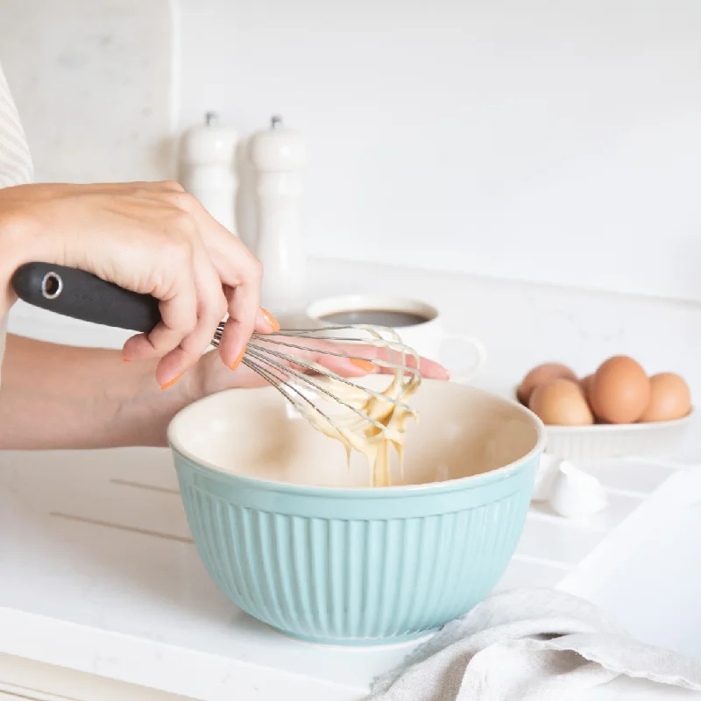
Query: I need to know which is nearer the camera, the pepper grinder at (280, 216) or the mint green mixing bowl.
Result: The mint green mixing bowl.
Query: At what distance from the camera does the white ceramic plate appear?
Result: About 1199 mm.
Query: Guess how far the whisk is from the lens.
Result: I'd say 968 mm.
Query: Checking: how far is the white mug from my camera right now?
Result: Its depth is about 1199 mm.
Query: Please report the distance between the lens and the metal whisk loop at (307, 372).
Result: Close to 1053 mm.
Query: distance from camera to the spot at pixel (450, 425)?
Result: Looks like 1043 mm.
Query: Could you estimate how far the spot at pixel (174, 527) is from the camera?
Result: Close to 1083 mm.
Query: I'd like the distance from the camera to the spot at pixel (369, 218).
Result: It's roughly 1470 mm from the lens.
